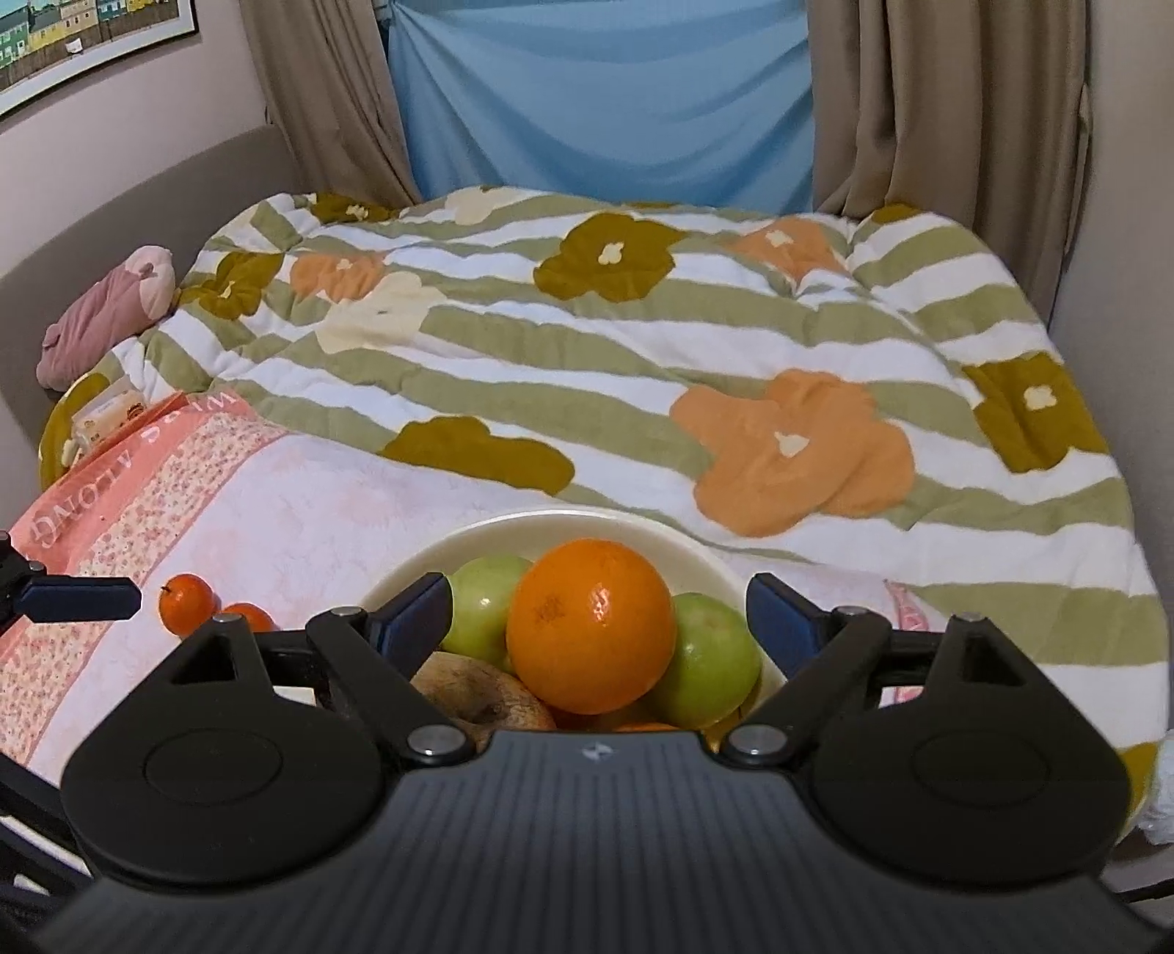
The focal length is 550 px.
open gripper how much for the large orange located at column 593, row 624 (centimeters)? Answer in JSON. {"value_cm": 5.3}
